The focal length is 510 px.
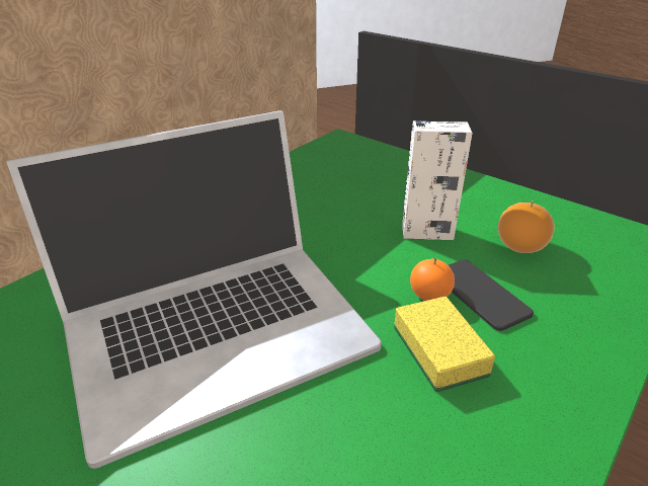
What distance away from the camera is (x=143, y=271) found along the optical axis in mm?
698

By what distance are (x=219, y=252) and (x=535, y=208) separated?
48.1 centimetres

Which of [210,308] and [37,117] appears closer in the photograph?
[210,308]

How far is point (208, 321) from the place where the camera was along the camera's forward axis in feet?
2.189

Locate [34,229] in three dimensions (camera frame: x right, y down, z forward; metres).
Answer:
(-0.352, -0.017, 0.623)

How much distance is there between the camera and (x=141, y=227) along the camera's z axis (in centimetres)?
68.0

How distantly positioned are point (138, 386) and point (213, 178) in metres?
0.287

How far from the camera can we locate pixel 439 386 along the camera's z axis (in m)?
0.583

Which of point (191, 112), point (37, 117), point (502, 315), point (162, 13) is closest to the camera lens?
point (502, 315)

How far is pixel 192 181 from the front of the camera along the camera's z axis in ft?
2.277

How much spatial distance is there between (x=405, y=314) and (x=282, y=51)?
0.717 meters

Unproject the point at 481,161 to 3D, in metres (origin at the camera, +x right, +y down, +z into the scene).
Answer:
(0.348, -0.180, 1.130)

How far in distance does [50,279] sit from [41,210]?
0.299 feet

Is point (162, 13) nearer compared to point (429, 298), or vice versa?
point (429, 298)

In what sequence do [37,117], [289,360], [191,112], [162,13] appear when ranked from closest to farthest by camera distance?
1. [289,360]
2. [37,117]
3. [162,13]
4. [191,112]

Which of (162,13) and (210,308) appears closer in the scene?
(210,308)

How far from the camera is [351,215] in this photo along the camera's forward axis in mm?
911

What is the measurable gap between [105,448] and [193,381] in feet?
0.365

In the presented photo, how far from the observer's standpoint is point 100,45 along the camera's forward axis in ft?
2.639

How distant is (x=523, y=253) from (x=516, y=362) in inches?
9.58

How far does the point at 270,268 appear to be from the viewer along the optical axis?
76.0cm

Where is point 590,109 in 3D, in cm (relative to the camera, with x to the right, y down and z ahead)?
(49.1, -24.5, 94.1)

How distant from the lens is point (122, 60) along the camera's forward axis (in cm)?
84.0
